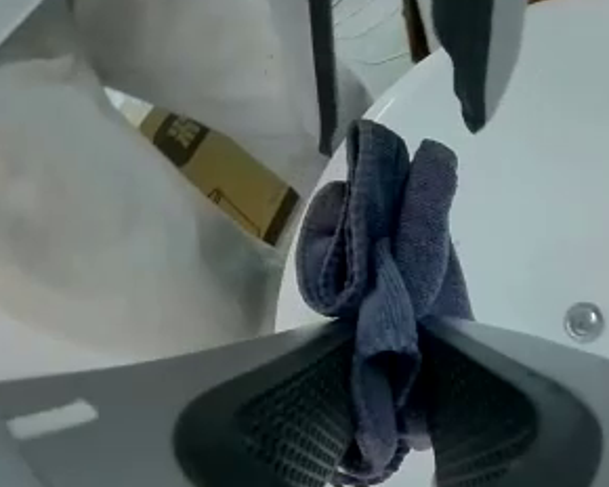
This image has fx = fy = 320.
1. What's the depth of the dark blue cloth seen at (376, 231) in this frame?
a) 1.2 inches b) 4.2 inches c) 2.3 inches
b
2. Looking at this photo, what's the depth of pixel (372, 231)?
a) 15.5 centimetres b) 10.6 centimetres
b
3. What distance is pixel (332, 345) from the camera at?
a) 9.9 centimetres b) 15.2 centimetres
a
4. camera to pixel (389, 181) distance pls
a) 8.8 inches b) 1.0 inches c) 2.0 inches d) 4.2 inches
d
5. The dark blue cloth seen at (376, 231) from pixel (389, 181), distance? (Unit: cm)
1.9 centimetres
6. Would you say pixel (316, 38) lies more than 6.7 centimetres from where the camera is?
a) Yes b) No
a
